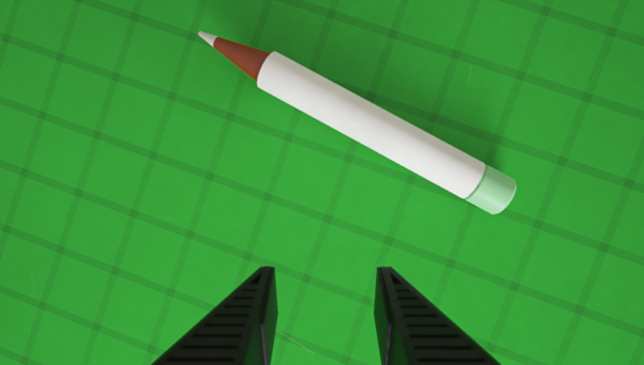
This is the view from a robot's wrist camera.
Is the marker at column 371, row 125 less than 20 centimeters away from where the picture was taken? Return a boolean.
True
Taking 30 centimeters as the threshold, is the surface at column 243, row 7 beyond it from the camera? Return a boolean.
False
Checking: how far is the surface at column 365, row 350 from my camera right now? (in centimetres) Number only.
14.4
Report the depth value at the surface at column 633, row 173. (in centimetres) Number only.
13.5
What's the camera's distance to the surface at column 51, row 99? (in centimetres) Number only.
15.1
